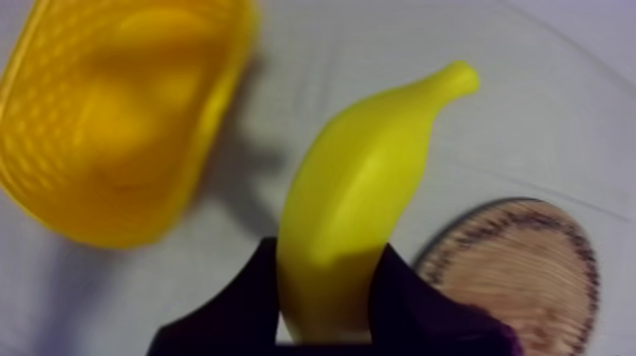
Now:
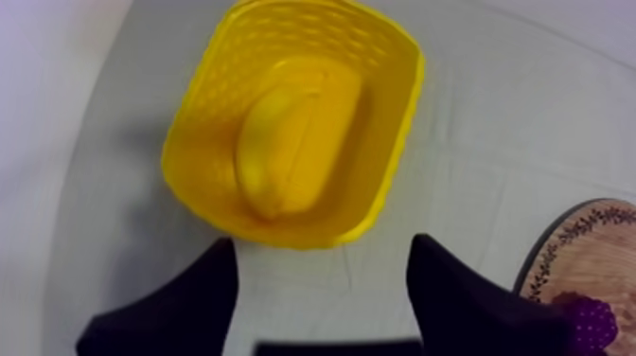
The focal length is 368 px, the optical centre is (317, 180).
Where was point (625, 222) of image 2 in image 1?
[548, 228]
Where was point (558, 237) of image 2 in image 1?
[456, 241]
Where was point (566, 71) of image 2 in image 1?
[495, 40]
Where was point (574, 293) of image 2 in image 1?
[472, 305]
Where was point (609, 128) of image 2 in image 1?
[543, 114]
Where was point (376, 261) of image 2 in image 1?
[221, 252]
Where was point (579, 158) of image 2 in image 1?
[498, 147]
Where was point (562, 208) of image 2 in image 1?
[467, 206]
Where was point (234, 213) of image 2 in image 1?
[59, 195]
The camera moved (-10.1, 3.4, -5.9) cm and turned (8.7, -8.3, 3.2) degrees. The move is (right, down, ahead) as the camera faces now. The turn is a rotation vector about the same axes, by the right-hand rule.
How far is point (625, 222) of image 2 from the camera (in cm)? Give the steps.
In image 1: (548, 228)
Lens distortion: too large to triangulate
Depth by eye ≈ 37.2 cm
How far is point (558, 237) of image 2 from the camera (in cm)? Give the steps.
In image 1: (456, 241)
Lens distortion: too large to triangulate
Depth by eye ≈ 37.3 cm
